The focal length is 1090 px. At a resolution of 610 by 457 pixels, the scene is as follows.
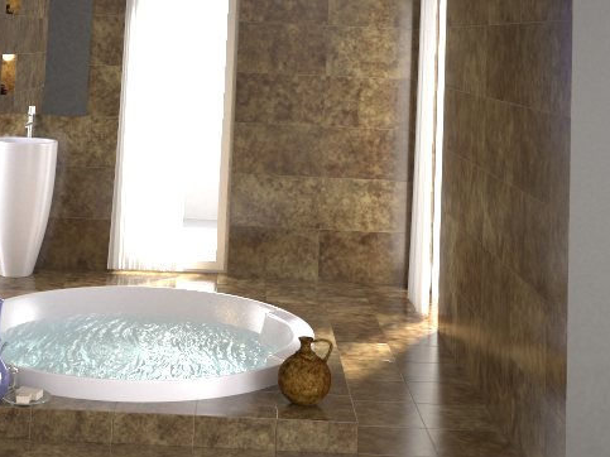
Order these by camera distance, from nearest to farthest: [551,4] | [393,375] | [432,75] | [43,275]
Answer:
1. [551,4]
2. [393,375]
3. [432,75]
4. [43,275]

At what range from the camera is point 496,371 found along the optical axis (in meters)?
5.31

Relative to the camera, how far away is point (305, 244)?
7.98m

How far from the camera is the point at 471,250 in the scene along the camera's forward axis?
5856 millimetres

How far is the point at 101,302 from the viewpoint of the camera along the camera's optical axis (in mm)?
6498

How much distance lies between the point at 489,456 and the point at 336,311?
7.77 ft

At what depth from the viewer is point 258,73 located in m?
7.76

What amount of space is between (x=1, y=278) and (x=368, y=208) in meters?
2.54

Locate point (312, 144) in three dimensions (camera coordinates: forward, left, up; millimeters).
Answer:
(7865, -56, 586)

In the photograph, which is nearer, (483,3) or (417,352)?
(483,3)

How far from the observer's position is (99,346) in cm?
583

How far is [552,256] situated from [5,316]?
3.07 meters

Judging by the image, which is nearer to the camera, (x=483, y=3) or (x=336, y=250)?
(x=483, y=3)

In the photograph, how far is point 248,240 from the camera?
795 cm

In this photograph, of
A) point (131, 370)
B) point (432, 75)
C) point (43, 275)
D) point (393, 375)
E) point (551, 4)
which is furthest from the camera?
point (43, 275)

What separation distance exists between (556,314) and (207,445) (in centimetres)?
153

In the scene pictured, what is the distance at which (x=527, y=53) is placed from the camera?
4.66 m

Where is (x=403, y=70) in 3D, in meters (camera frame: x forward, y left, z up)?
(7.81, -0.71, 1.11)

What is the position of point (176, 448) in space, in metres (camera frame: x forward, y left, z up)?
(4.79, 0.53, -0.86)

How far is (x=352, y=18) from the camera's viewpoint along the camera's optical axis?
25.4 ft

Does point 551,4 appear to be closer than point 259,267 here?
Yes

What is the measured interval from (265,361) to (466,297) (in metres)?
1.10

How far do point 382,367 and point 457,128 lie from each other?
4.37 ft
